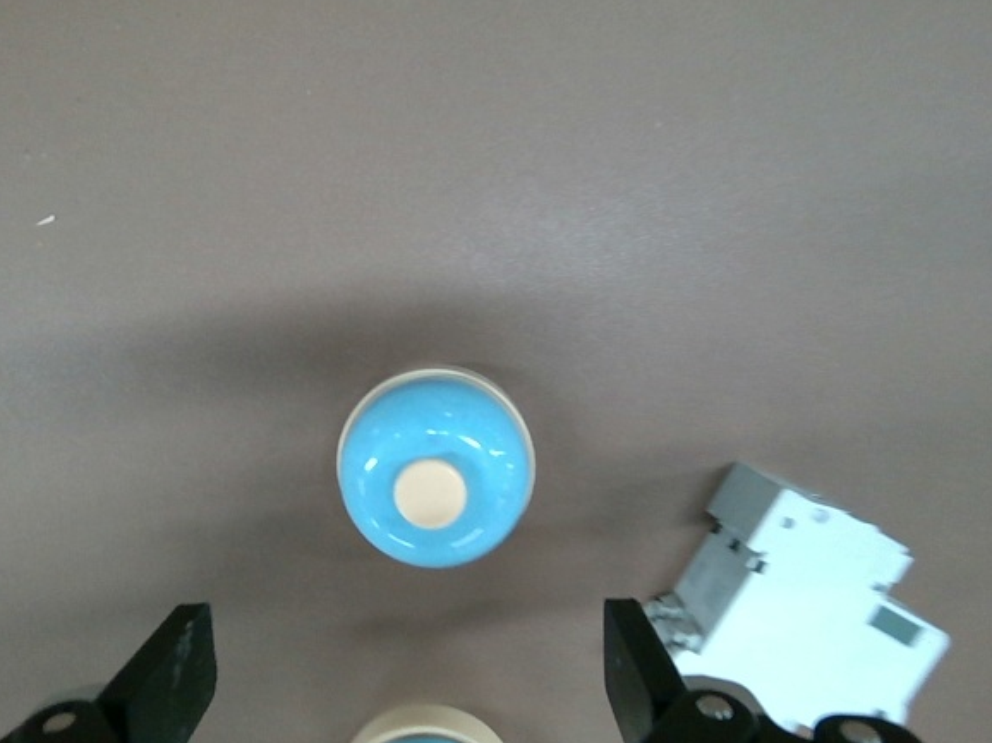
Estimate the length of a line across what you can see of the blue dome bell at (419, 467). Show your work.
True size ≈ 5.8 cm
Endpoints: (337, 467), (532, 467)
Size in pixels = 532 - 337 = 195 px
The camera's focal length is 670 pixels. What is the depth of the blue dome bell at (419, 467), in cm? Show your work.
Distance = focal length · true size / size in pixels = 670 · 5.8 / 195 = 19.9 cm
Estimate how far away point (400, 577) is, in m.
0.229
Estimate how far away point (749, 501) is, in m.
0.202
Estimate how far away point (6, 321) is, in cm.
22.2
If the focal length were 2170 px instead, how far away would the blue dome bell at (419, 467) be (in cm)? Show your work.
Distance = focal length · true size / size in pixels = 2170 · 5.8 / 195 = 64.5 cm
